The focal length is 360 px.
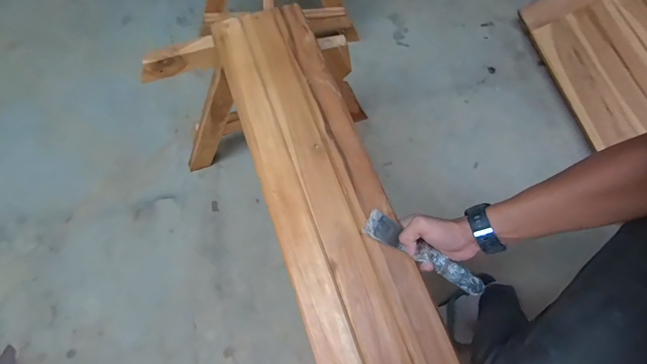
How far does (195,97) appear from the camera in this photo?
1.150 m

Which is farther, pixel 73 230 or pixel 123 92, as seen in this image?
pixel 123 92

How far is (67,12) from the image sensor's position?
1248mm

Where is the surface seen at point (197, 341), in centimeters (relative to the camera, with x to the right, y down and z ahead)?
(-31.5, 40.1, 89.6)

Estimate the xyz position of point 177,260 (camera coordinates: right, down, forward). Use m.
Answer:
(-0.393, 0.212, 0.964)

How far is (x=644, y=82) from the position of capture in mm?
1024

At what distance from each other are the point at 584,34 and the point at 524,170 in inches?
18.60

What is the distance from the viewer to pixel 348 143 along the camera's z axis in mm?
576

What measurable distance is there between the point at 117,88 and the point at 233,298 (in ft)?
2.388

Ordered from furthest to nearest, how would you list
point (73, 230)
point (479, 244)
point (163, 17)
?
1. point (163, 17)
2. point (73, 230)
3. point (479, 244)

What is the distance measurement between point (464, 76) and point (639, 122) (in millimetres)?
497

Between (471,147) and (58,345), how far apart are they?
125.5 centimetres

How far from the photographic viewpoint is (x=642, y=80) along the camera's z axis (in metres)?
1.027

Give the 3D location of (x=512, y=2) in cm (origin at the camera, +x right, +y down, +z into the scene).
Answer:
(70.8, -67.2, 134.1)

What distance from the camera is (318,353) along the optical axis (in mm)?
472

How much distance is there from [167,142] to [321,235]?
0.754 m

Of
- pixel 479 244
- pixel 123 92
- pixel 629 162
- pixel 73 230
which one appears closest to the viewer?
pixel 629 162

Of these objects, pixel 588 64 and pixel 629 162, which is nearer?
pixel 629 162

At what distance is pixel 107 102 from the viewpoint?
1078 mm

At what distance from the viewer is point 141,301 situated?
3.025 ft

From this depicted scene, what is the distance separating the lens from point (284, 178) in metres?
0.560

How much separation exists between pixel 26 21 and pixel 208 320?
124.0 cm
